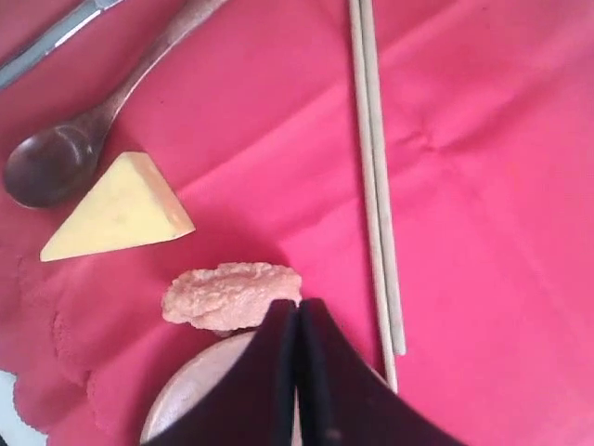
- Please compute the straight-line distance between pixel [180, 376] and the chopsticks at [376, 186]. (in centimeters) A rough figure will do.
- Somewhere around 14 cm.
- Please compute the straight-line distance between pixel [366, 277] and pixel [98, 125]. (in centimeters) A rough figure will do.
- Somewhere around 17 cm.
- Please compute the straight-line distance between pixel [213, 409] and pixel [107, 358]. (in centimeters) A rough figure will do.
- Somewhere around 21 cm.
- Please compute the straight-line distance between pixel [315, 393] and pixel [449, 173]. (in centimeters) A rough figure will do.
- Somewhere around 20 cm.
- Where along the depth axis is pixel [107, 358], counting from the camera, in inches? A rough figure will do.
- It's 10 in away.
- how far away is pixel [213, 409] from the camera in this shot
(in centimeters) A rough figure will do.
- It's about 7 cm away.
